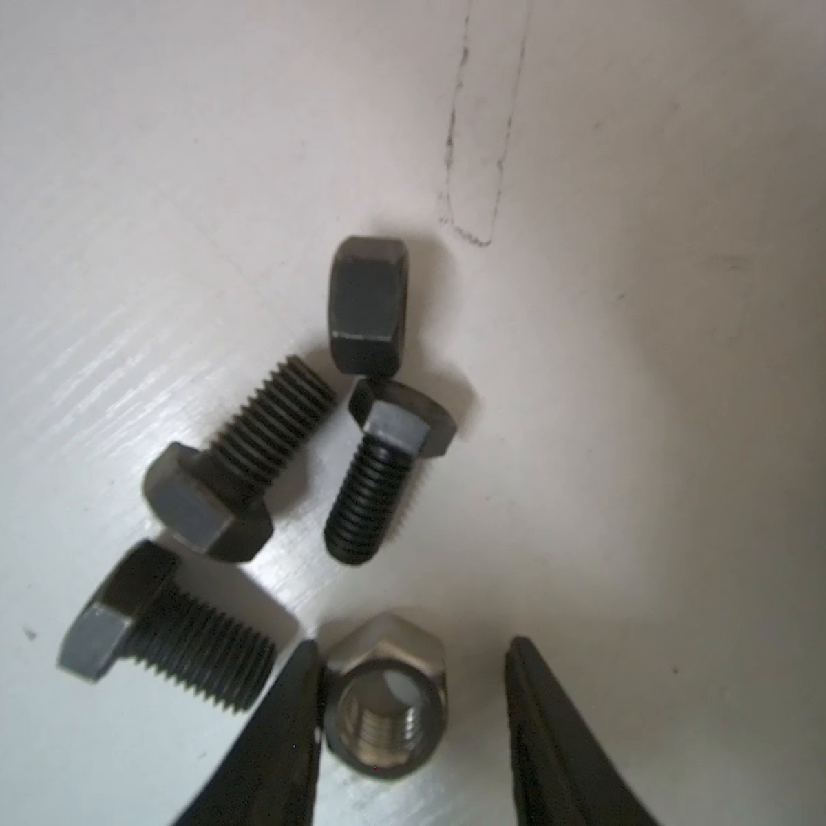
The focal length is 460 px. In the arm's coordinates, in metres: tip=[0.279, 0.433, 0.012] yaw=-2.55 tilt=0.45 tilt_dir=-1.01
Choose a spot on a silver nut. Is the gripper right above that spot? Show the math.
Silver nut: pixel (386, 704)
Where the gripper would land: (408, 673)
Error right in the image ≈ -0.004 m
Error up in the image ≈ -0.007 m
Image right, in the arm's axes = (cos(yaw), sin(yaw)) = (cos(-2.55), sin(-2.55)) = (-0.830, -0.558)
Image up, in the arm's axes = (-sin(yaw), cos(yaw)) = (0.558, -0.830)
Move = error right × image right + error up × image up = -0.004 × (-0.830, -0.558) + (-0.007) × (0.558, -0.830) = (-0.001, 0.008) m
Target = tip + move = (0.279, 0.433) + (-0.001, 0.008) = (0.278, 0.441) m
Length of the move = √((-0.001)² + 0.008²) = 0.008 m
Lined up (within 0.02 m)? 0.008 < 0.02, so yes
